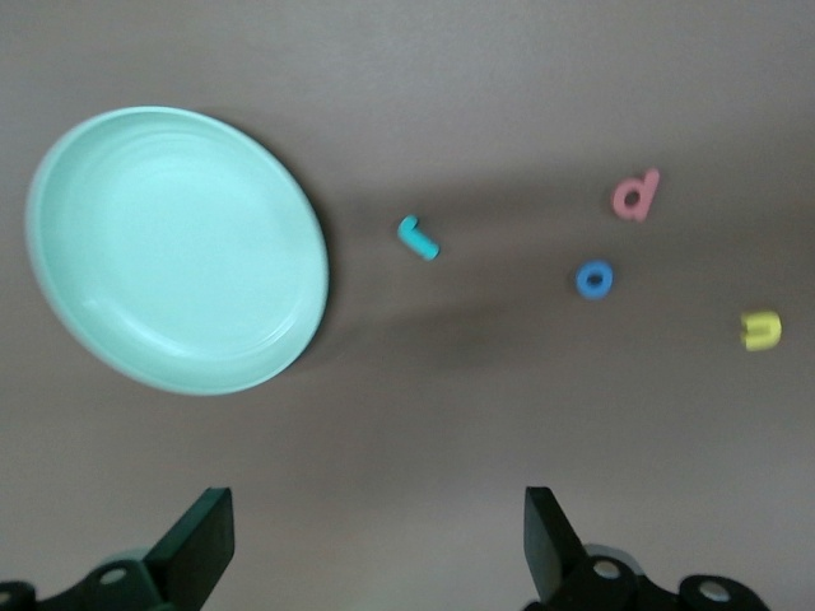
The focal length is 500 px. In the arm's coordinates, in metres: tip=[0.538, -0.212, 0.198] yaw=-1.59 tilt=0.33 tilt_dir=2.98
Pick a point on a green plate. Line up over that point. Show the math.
Green plate: pixel (176, 247)
Spot straight below the gripper: (409, 283)
Error right in the picture ≈ -0.162 m
Error up in the picture ≈ 0.030 m
Picture right, in the arm's axes = (cos(yaw), sin(yaw)) = (cos(-1.59), sin(-1.59)) = (-0.019, -1.000)
Picture up, in the arm's axes = (-sin(yaw), cos(yaw)) = (1.000, -0.019)
Move = error right × picture right + error up × picture up = -0.162 × (-0.019, -1.000) + 0.030 × (1.000, -0.019) = (0.033, 0.161) m
Goal = tip + move = (0.538, -0.212) + (0.033, 0.161) = (0.571, -0.051) m
Distance to move = √(0.033² + 0.161²) = 0.164 m
Already lined up (within 0.02 m)? 0.164 ≥ 0.02, so no
